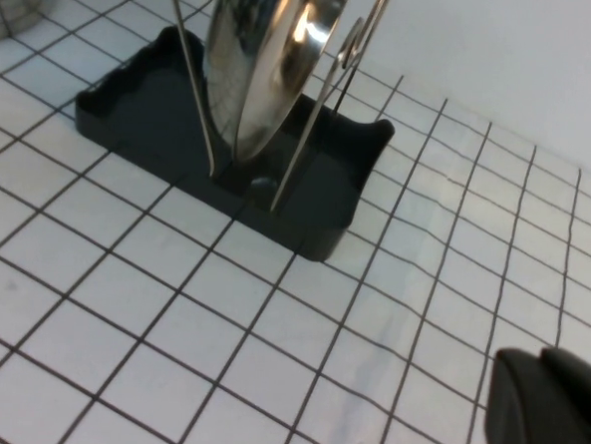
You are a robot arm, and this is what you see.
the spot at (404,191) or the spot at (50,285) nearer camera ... The spot at (50,285).
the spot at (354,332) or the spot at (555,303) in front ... The spot at (354,332).
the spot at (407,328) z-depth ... 41.0 cm.
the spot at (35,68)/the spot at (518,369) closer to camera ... The spot at (518,369).
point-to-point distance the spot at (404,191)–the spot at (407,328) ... 13.5 cm.
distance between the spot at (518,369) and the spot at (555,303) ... 40.7 cm.
